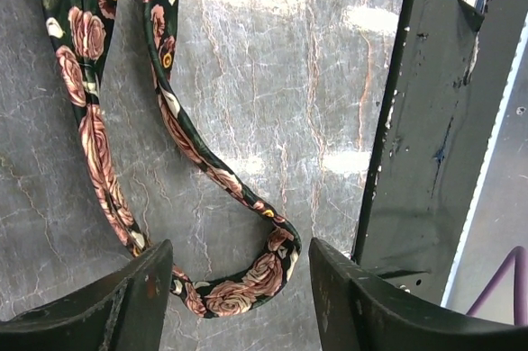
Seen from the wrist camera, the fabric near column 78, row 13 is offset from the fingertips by 64 mm to the left.
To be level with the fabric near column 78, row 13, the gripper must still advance 67 mm.
